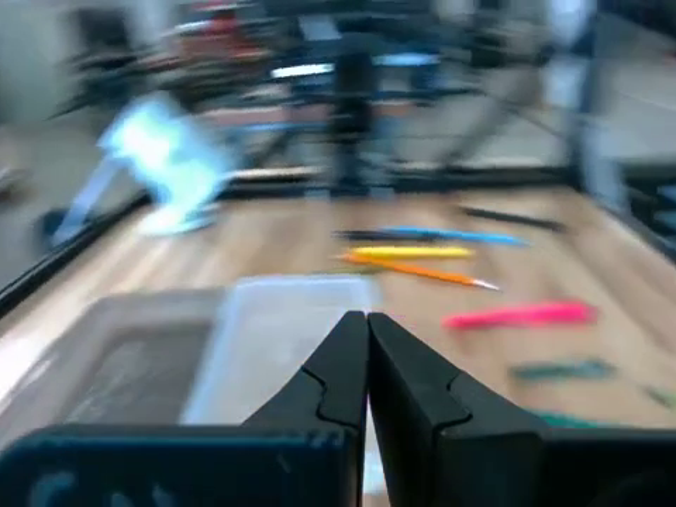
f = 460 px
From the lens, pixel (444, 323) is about 42.6 cm away.
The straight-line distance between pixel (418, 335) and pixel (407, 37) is 33.8 cm.
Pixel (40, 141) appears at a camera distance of 422.6 cm.
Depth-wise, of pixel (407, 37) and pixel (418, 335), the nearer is pixel (418, 335).
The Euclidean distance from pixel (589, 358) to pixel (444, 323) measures 12.1 cm.
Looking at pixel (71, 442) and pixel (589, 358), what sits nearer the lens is pixel (71, 442).
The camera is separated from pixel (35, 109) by 417.4 cm.
